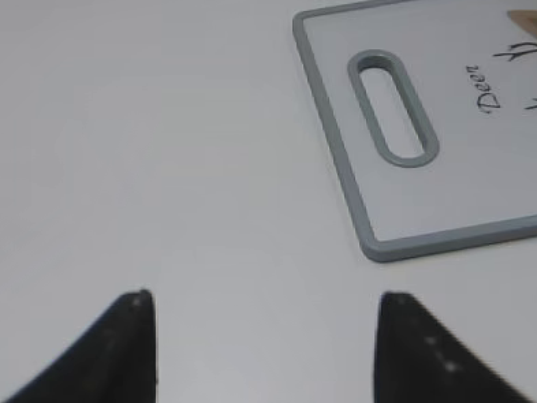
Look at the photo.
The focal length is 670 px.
Q1. Compute the lateral displacement of the grey handle at (365,60) from the center of the fingertips. In m, please.
A1. Close to 0.078 meters right.

Q2. Camera-to-grey handle at (365,60) range, in m?
A2. 0.487 meters, roughly.

